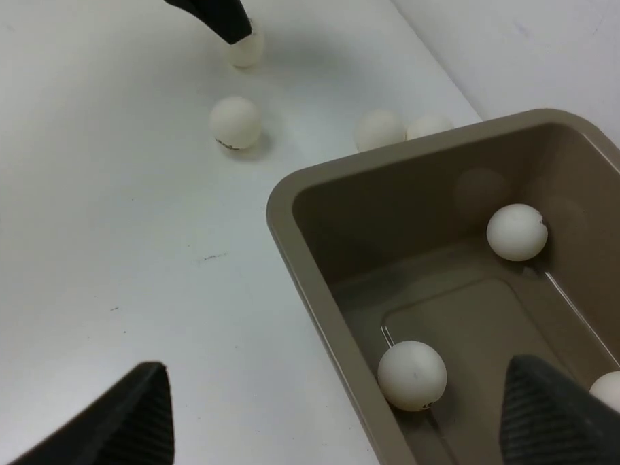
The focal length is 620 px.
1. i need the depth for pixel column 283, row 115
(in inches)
20.4
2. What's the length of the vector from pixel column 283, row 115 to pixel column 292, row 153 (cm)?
4.5
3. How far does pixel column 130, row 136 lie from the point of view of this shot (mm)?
488
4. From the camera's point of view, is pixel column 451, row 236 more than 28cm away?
yes
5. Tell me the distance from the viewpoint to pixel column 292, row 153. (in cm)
49.0
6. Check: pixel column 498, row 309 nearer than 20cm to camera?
no
